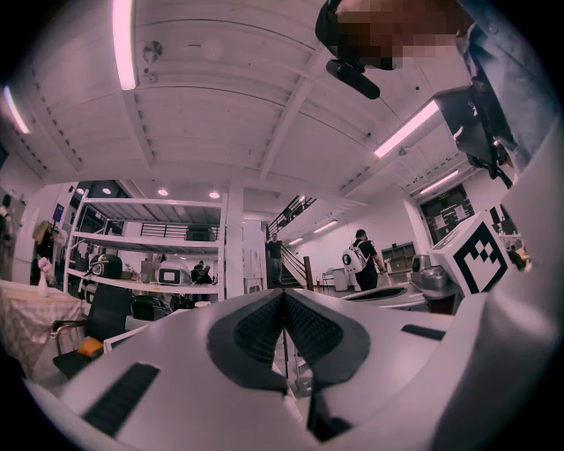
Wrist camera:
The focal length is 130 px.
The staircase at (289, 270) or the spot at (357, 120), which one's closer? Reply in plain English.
For the spot at (357, 120) versus the staircase at (289, 270), closer to the camera is the spot at (357, 120).

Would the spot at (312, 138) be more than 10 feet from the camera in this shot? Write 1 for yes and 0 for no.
0

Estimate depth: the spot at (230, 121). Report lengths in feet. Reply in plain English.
The camera's distance to the spot at (230, 121) comes out to 4.4 feet.

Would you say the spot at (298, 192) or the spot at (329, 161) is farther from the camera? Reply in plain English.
Of the pair the spot at (298, 192) and the spot at (329, 161), the one farther out is the spot at (298, 192).

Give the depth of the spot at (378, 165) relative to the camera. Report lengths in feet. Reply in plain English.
The camera is separated from the spot at (378, 165) by 7.0 feet.

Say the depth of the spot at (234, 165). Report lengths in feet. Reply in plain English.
In this image, the depth of the spot at (234, 165) is roughly 6.8 feet.

